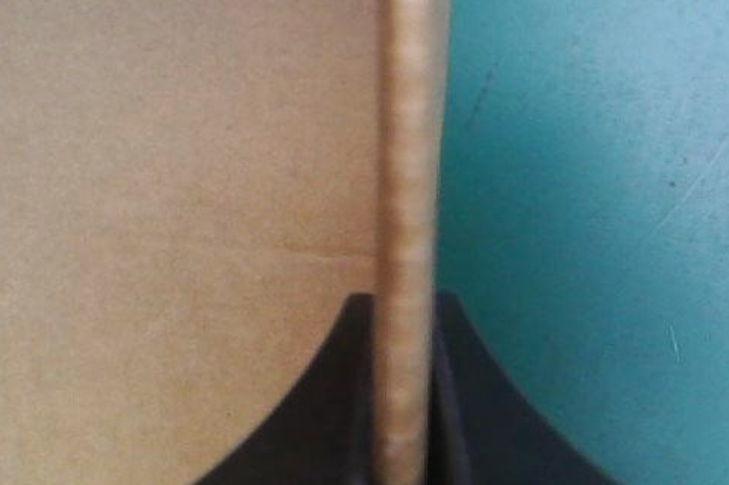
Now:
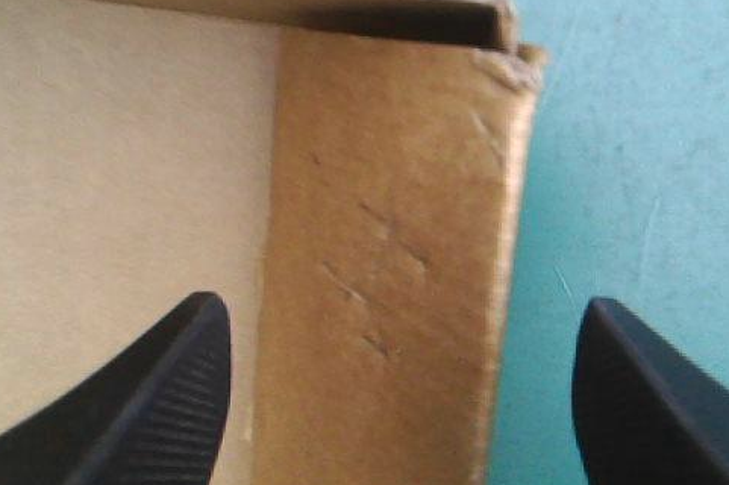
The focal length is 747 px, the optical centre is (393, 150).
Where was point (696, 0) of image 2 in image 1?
out of view
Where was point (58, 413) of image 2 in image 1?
on the gripper
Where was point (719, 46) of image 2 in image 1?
out of view
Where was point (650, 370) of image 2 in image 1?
on the gripper
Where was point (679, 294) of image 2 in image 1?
out of view
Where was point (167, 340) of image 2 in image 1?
on the gripper
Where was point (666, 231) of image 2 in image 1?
out of view
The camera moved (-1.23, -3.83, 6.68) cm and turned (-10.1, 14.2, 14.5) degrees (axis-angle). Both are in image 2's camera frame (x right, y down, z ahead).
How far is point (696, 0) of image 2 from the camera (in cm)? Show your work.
Same point in image 1: out of view, so can't triangulate
Estimated depth ≈ 21.0 cm
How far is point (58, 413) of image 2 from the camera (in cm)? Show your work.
Same point in image 1: it moves with the camera, so can't triangulate
Estimated depth ≈ 8.3 cm
